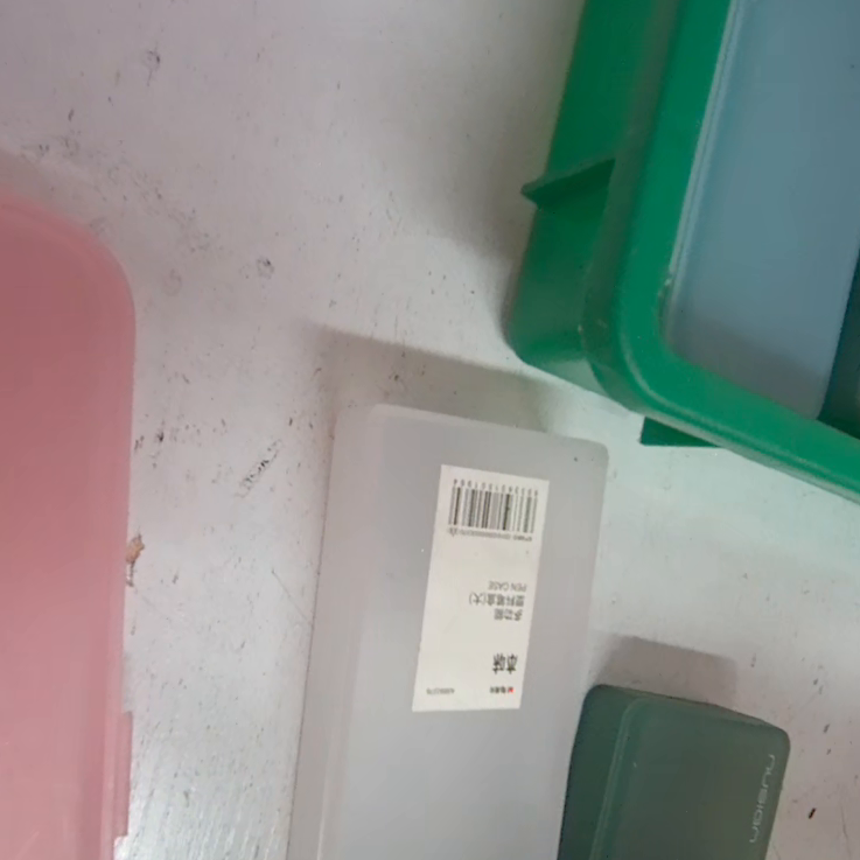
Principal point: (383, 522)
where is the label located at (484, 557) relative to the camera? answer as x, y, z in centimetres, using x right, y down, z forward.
(2.3, 0.9, 19.0)

